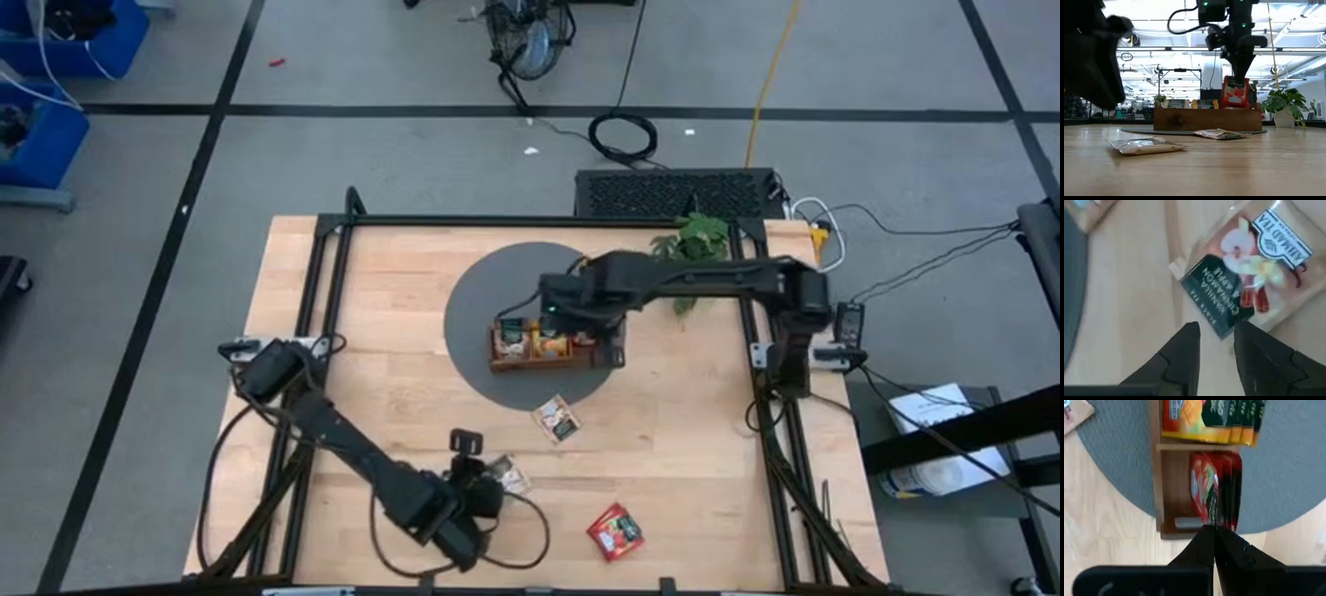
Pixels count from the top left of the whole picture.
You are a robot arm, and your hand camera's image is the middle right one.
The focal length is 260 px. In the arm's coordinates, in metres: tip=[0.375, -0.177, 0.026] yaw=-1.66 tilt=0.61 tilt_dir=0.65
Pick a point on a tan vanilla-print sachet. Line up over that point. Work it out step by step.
Tan vanilla-print sachet: at (1263, 256)
Where the gripper would land: (1235, 322)
Offset right in the picture ≈ 0.017 m
Offset up in the picture ≈ 0.034 m
Picture right, in the arm's axes = (cos(yaw), sin(yaw)) = (cos(-1.66), sin(-1.66)) = (-0.089, -0.996)
Picture up, in the arm's axes = (-sin(yaw), cos(yaw)) = (0.996, -0.089)
Move = offset right * picture right + offset up * picture up = 0.017 * (-0.089, -0.996) + 0.034 * (0.996, -0.089) = (0.032, -0.020) m
New position = tip + move = (0.375, -0.177) + (0.032, -0.020) = (0.407, -0.197) m
Length of the move = sqrt(0.032^2 + (-0.020)^2) = 0.038 m
Lined up already (within 0.02 m)? 0.038 >= 0.02, so no
